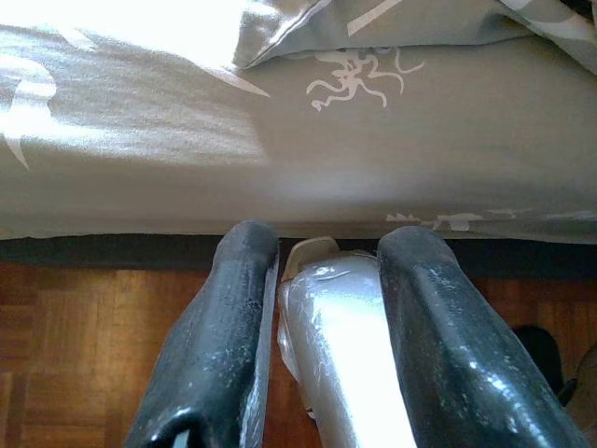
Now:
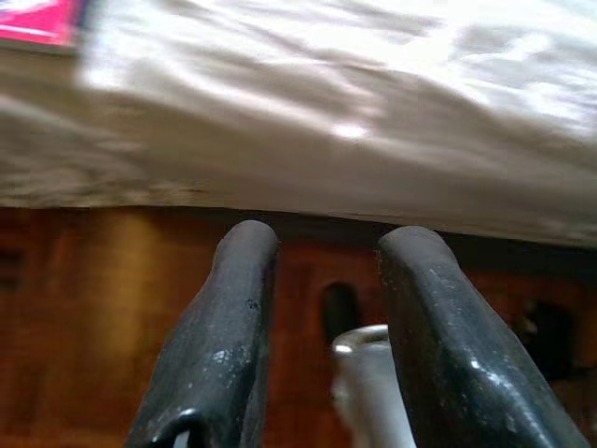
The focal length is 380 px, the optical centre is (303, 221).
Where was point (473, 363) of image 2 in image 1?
on the gripper
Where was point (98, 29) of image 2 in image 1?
out of view
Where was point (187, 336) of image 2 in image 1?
on the gripper
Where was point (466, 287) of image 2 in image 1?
on the gripper
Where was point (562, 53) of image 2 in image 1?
out of view
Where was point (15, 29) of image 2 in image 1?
out of view
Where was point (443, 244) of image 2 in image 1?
on the gripper
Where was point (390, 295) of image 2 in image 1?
on the gripper
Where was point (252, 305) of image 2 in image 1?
on the gripper
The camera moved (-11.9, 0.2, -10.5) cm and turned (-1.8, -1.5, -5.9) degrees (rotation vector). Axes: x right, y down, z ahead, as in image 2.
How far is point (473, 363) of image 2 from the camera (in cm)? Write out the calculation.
In image 1: it moves with the camera, so can't triangulate
Depth by eye ≈ 5.6 cm
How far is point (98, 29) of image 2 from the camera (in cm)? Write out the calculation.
In image 1: out of view, so can't triangulate
Depth by eye ≈ 23.5 cm
